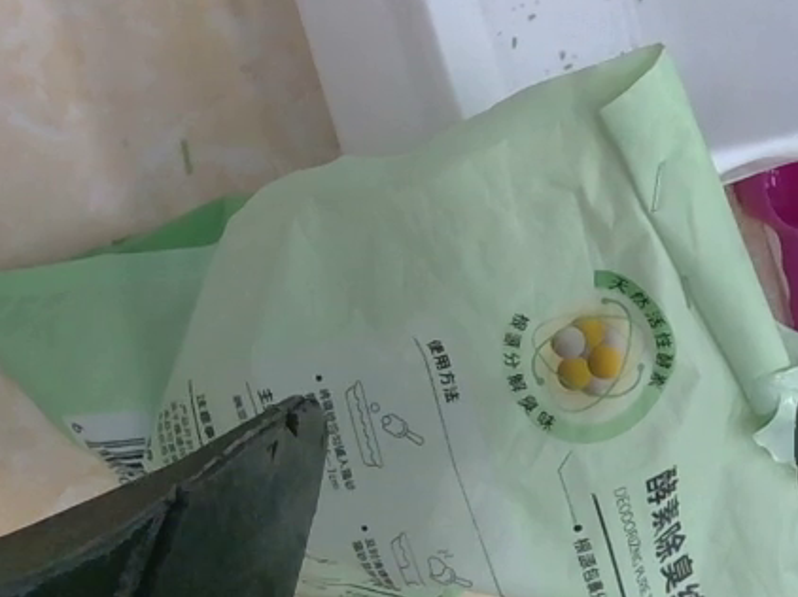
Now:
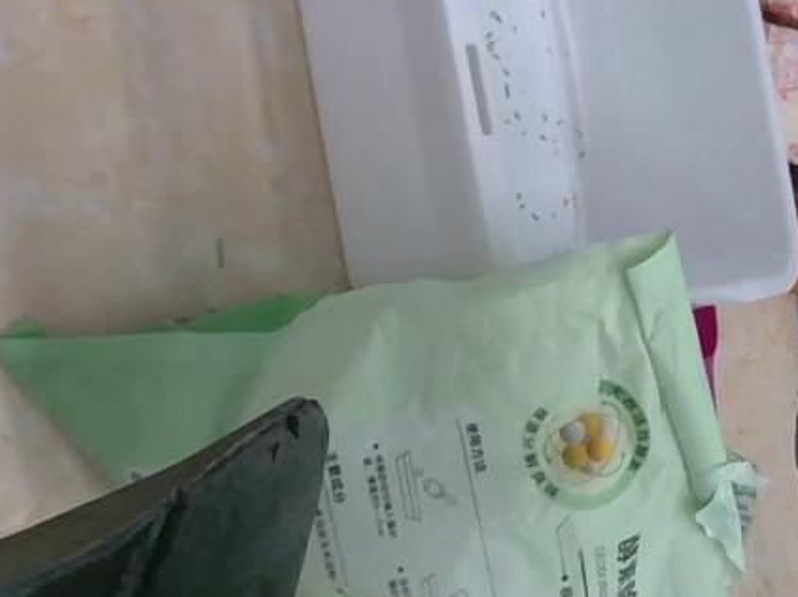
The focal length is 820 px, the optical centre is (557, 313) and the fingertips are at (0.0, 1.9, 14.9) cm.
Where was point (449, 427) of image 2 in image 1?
[406, 348]
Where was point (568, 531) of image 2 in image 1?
[574, 471]
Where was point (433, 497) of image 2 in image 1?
[396, 437]
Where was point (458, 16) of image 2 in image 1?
out of view
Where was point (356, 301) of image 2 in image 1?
[277, 195]
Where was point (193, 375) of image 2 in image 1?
[132, 302]
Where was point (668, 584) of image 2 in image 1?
[728, 523]
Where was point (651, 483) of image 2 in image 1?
[684, 401]
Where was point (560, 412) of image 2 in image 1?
[547, 318]
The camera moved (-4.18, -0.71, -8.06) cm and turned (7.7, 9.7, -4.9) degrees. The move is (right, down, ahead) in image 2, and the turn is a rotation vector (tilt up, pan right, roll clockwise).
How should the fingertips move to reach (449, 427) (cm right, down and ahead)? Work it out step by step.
Match in image 1: (406, 348)
Lens distortion: small
With the camera's turn undone = (406, 348) rotated by (-7.7, -9.7, 4.9) degrees = (245, 444)
Disparity in x = 245 - 449 = -204 px
Pixels from centre = 245 - 557 = -312 px
Depth = (focal length * move right - pixels from centre * move ahead) / disparity = (820 * (-4.18) - (-312) * (-8.06)) / (-204) = (-3427.6 - 2514.72) / (-204) = -5942.32 / (-204) = 29.1 cm
Right of the camera = (x - centre x) * depth / focal length = (449 - 557) * 29.1 / 820 = -3.8 cm
Down from the camera = (y - centre y) * depth / focal length = (427 - 313) * 29.1 / 820 = 4.0 cm
From the fingertips = (right, down, depth) - fingertips = (-3.8, 4.0, 29.1) - (0.0, 1.9, 14.9) = (-3.8, 2.1, 14.2) cm
Is that point where the fingertips would close? no
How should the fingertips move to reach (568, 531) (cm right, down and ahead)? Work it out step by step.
Match in image 1: (574, 471)
Lens distortion: small
With the camera's turn undone = (574, 471) rotated by (-7.7, -9.7, 4.9) degrees = (413, 587)
Disparity in x = 413 - 568 = -155 px
Pixels from centre = 413 - 557 = -144 px
Depth = (focal length * move right - pixels from centre * move ahead) / disparity = (820 * (-4.18) - (-144) * (-8.06)) / (-155) = (-3427.6 - 1160.64) / (-155) = -4588.24 / (-155) = 29.6 cm
Right of the camera = (x - centre x) * depth / focal length = (568 - 557) * 29.6 / 820 = 0.4 cm
Down from the camera = (y - centre y) * depth / focal length = (531 - 313) * 29.6 / 820 = 7.9 cm
From the fingertips = (right, down, depth) - fingertips = (0.4, 7.9, 29.6) - (0.0, 1.9, 14.9) = (0.4, 6.0, 14.7) cm
Is that point where the fingertips would close? no
